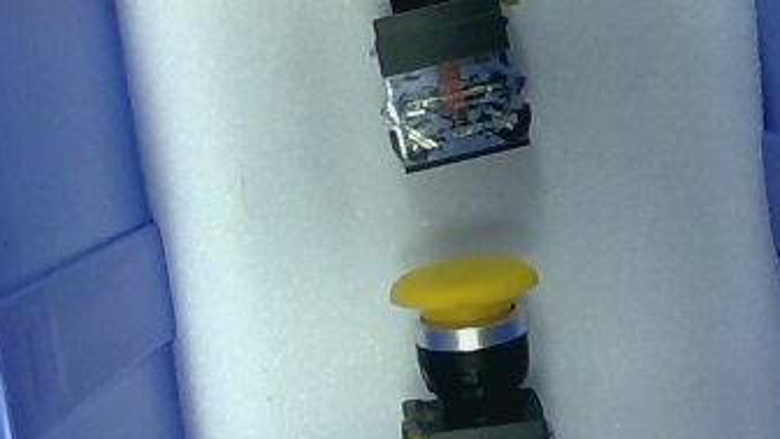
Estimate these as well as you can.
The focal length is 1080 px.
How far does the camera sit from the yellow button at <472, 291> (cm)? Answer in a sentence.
The yellow button at <472, 291> lies at roughly 27.2 cm from the camera.
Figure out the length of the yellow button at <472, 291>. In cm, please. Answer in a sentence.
Judging from the image, the yellow button at <472, 291> is about 3.6 cm long.
